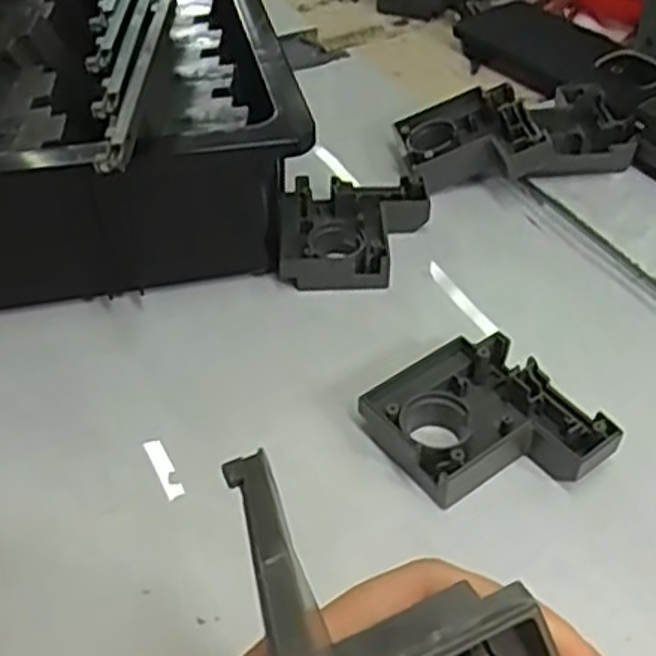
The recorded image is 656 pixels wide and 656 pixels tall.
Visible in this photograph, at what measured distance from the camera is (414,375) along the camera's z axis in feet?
1.224

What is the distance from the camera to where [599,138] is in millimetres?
519

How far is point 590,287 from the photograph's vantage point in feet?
1.439

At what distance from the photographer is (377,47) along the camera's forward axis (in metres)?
0.674

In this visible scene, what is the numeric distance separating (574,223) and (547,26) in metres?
0.275

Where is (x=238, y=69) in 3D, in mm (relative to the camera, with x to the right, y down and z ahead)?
(-46, -132, 430)

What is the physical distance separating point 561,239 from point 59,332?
10.88 inches

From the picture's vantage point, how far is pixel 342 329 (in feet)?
1.387

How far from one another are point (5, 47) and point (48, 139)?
3.31 inches

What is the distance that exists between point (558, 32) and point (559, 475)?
18.36 inches

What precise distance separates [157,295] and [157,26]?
133 mm

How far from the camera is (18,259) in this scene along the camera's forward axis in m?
0.410

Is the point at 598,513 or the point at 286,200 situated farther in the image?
the point at 286,200

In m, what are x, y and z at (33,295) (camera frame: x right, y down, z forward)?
(-0.151, -0.017, 0.433)

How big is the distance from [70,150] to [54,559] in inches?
6.71

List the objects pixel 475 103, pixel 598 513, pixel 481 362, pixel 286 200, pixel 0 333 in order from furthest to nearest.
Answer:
pixel 475 103, pixel 286 200, pixel 0 333, pixel 481 362, pixel 598 513

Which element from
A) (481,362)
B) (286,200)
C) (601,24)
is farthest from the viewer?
(601,24)

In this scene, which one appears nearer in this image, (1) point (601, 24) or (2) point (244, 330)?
(2) point (244, 330)

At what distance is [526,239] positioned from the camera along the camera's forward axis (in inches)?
18.54

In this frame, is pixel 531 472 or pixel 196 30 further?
pixel 196 30

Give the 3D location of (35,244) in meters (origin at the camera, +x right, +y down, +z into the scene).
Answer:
(-0.141, -0.040, 0.405)

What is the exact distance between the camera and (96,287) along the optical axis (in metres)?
0.438

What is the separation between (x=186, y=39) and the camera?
46.9 centimetres
